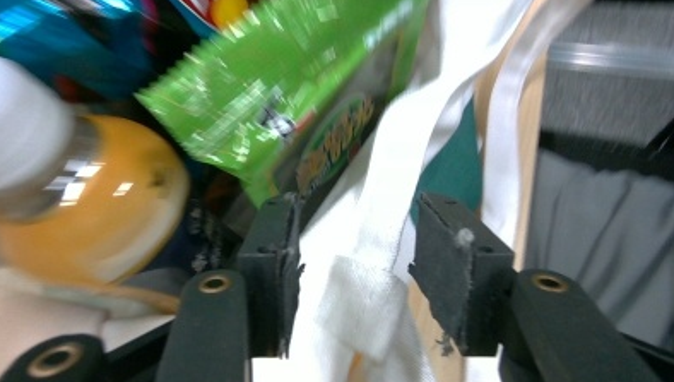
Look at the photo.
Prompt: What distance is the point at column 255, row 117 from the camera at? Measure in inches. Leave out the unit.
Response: 4.6

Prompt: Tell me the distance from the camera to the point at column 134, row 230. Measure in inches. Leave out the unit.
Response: 4.7

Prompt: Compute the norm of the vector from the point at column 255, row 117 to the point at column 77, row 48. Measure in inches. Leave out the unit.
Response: 2.3

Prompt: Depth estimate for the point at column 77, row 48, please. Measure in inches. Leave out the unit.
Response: 4.4

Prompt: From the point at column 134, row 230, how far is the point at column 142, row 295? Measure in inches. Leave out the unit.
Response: 1.3

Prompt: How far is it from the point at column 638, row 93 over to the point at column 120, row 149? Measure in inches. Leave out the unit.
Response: 56.7

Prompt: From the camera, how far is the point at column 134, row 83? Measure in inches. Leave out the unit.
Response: 5.3

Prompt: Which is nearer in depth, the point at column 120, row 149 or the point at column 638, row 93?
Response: point at column 120, row 149

